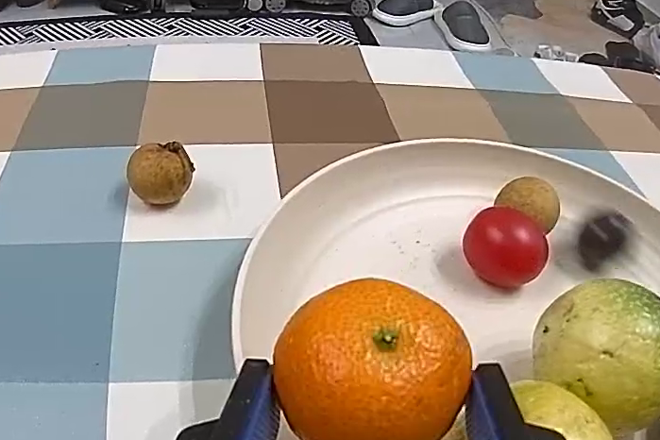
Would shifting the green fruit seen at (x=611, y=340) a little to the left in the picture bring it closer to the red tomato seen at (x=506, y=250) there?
Yes.
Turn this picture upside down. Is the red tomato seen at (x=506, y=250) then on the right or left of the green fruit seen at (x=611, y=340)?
Right.
